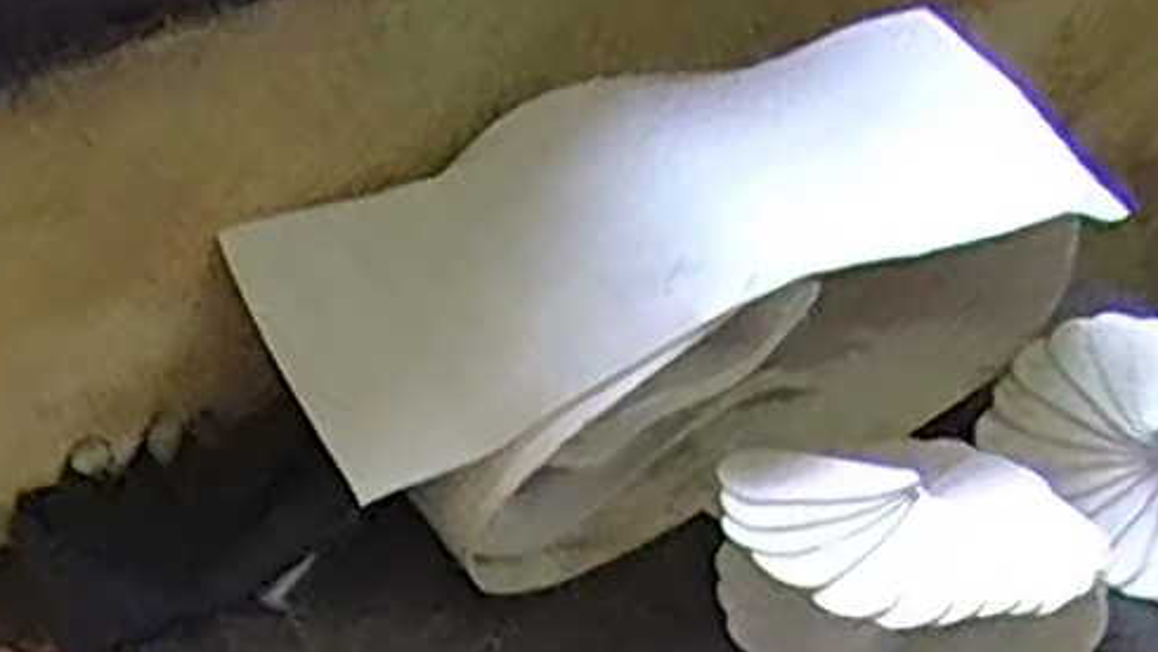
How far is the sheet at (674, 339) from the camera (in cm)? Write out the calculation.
Opposite edges: (315, 438), (1057, 125)
Real span ≈ 33.8 cm
Span in the image = √((1057 - 315)² + (438 - 125)²) = 805 px
Focal length ≈ 1560 px
Depth = focal length × real span / span in the image = 1560 × 33.8 / 805 = 65.5 cm
